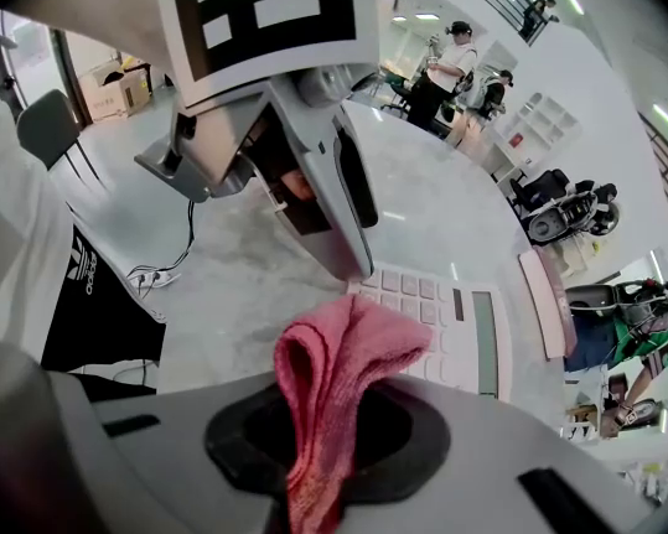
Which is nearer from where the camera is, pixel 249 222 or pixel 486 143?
pixel 249 222

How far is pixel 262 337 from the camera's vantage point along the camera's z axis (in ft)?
0.385

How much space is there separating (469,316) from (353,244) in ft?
0.421

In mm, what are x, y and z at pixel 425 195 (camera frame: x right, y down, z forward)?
(139, -110, 259)

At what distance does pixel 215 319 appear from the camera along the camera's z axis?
4.48 inches

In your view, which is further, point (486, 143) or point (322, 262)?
point (486, 143)

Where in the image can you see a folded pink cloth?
(327,380)

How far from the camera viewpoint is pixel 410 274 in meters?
0.157

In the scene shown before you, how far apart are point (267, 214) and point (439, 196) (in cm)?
26.6

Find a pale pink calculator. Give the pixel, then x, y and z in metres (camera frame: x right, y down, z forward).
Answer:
(460, 330), at (0.108, 0.053, 0.136)

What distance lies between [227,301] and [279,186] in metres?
0.088

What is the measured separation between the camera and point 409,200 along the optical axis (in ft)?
0.780

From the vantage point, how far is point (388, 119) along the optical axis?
0.380 meters

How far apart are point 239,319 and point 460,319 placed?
0.177 meters

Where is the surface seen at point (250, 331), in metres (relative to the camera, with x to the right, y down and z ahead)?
(-0.057, 0.044, 0.117)

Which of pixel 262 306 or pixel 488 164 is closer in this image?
pixel 262 306

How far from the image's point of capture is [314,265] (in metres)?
0.153

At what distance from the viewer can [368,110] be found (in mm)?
372

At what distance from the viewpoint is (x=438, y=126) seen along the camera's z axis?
2.767 metres
